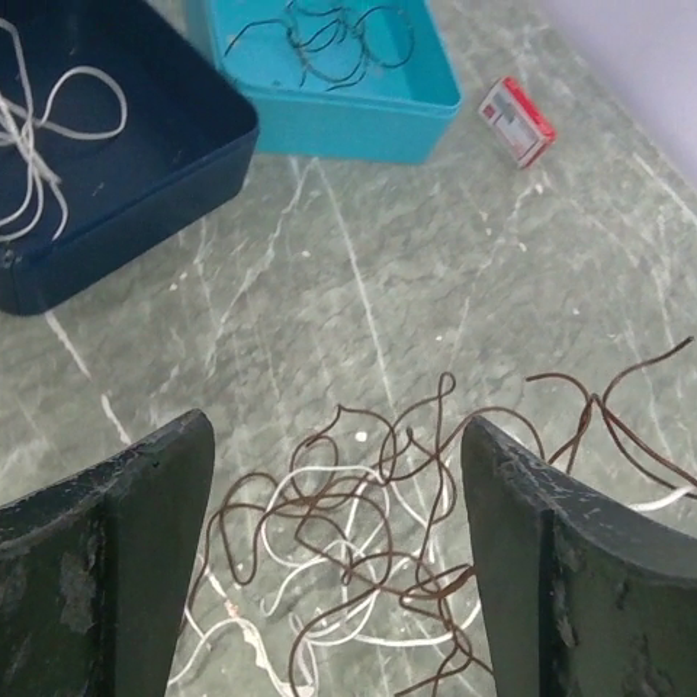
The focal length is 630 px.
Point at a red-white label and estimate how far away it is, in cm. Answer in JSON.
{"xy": [510, 112], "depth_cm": 53.7}
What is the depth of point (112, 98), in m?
0.420
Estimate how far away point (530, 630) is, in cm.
8.9
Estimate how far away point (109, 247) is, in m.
0.343
